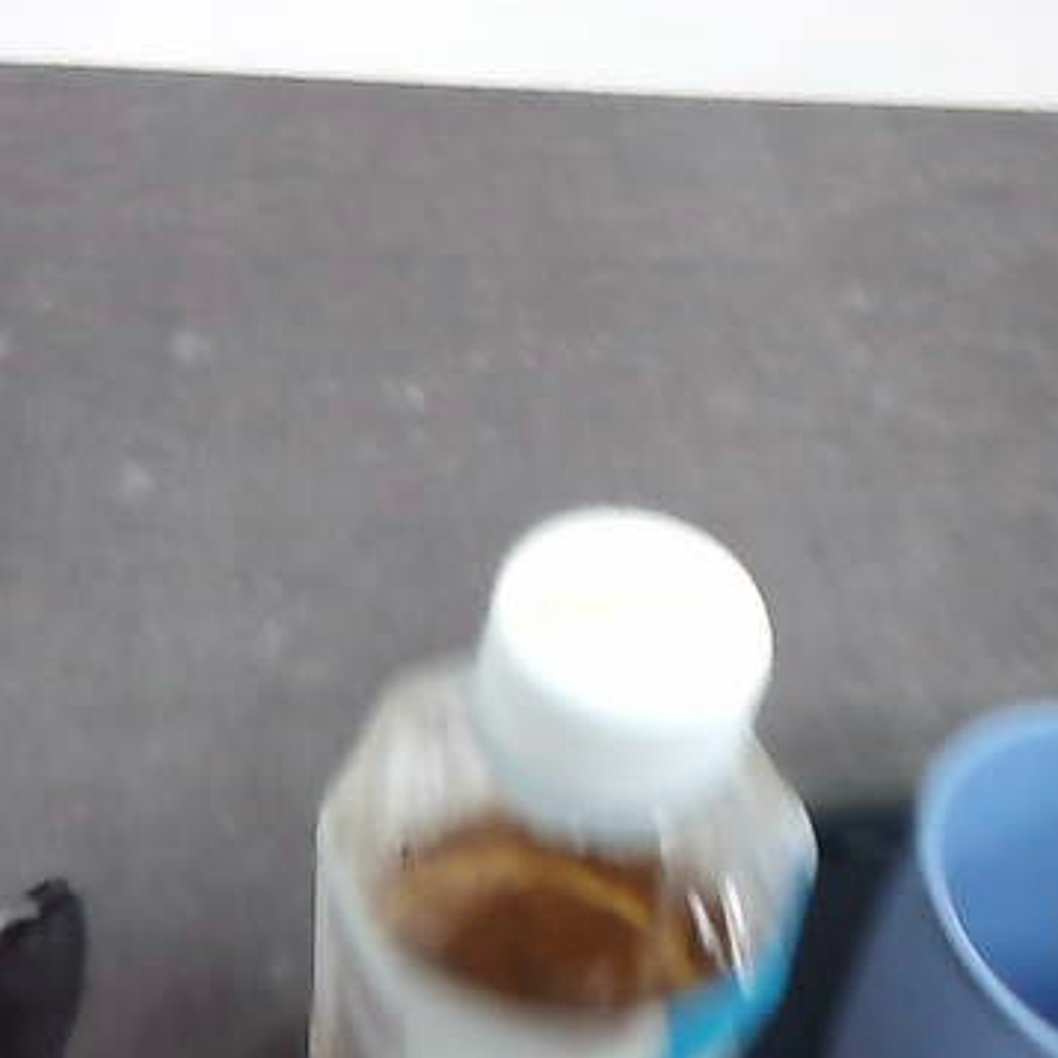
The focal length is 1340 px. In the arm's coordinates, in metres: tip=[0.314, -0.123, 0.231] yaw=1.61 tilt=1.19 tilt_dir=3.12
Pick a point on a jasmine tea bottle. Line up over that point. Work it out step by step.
Jasmine tea bottle: pixel (561, 914)
Spot straight below the gripper: below the image
Offset right in the image: about -0.001 m
Offset up in the image: about 0.016 m
Image right, in the arm's axes = (cos(yaw), sin(yaw)) = (cos(1.61), sin(1.61)) = (-0.039, 0.999)
Image up, in the arm's axes = (-sin(yaw), cos(yaw)) = (-0.999, -0.039)
Move = offset right * image right + offset up * image up = -0.001 * (-0.039, 0.999) + 0.016 * (-0.999, -0.039) = (-0.016, -0.002) m
Target = tip + move = (0.314, -0.123) + (-0.016, -0.002) = (0.298, -0.125) m
Distance to move = sqrt((-0.016)^2 + (-0.002)^2) = 0.016 m
Already lined up (within 0.02 m)? 0.016 < 0.02, so yes
